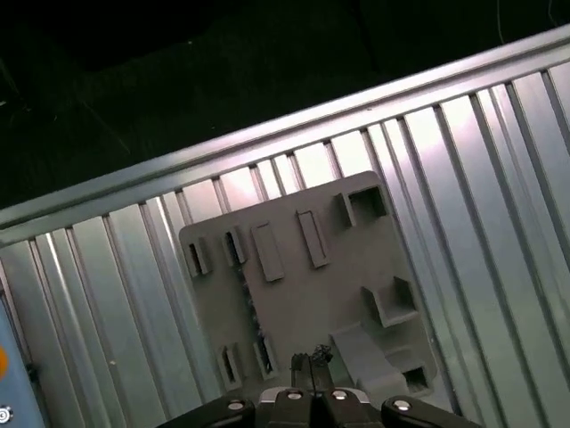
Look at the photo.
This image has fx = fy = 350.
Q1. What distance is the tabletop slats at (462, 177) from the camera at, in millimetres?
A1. Maybe 359 millimetres.

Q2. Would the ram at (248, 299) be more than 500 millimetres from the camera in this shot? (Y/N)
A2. N

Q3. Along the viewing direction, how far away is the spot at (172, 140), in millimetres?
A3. The camera is 1120 millimetres from the spot at (172, 140).

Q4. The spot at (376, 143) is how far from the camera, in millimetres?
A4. About 359 millimetres from the camera.

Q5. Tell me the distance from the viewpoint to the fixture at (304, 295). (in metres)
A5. The fixture at (304, 295) sits about 0.349 metres away.

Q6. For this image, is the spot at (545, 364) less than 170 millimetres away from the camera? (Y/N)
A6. N

